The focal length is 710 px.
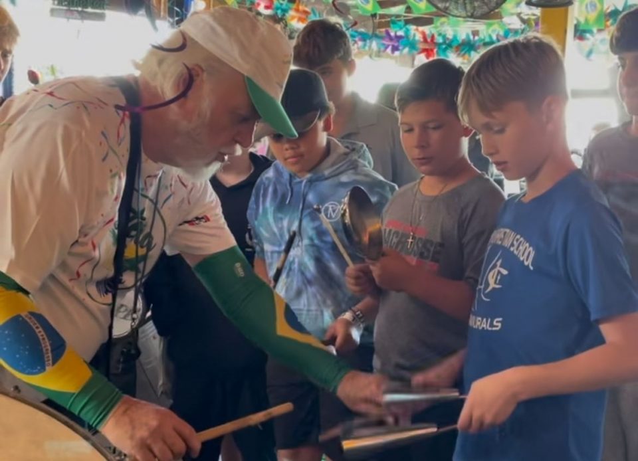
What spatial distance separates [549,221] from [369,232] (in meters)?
0.43

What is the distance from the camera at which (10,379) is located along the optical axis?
117 cm

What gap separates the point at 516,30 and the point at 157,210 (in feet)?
23.5

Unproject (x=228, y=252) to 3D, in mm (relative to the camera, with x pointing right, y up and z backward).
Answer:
(-192, -48, -1523)

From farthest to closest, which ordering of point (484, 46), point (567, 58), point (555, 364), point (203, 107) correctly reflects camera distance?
point (484, 46), point (567, 58), point (203, 107), point (555, 364)

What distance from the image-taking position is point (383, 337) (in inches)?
60.9

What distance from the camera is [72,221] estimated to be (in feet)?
3.59

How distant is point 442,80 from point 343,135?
0.83m

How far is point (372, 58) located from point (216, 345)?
24.1 feet

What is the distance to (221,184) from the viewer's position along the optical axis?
6.98 ft

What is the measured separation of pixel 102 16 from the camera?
3.00 m

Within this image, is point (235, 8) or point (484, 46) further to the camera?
point (484, 46)

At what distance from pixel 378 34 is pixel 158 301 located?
6.42 meters

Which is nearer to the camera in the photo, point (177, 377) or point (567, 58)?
point (177, 377)

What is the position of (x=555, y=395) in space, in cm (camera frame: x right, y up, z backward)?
(36, -25, -109)

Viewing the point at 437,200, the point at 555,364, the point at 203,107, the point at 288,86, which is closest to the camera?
the point at 555,364

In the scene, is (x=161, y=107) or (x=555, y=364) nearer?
(x=555, y=364)

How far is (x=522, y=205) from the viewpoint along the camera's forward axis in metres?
1.21

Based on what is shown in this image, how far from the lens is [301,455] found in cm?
183

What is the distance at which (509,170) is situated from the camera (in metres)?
1.19

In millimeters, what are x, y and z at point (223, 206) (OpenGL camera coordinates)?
(-280, 69, -2096)

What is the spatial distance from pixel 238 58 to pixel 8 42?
130cm

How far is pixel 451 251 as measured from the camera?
145 centimetres
